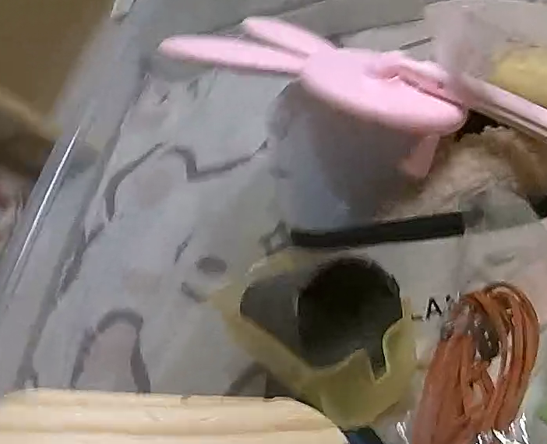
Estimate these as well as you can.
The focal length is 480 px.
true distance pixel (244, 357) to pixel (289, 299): 16.9 centimeters
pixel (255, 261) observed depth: 37.0 centimeters
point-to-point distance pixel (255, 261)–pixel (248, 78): 22.0 centimeters
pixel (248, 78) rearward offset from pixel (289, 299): 31.1 centimeters
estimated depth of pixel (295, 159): 22.7 centimeters
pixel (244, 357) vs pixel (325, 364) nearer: pixel (325, 364)
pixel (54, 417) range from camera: 8.3 centimeters
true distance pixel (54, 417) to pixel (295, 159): 16.8 centimeters
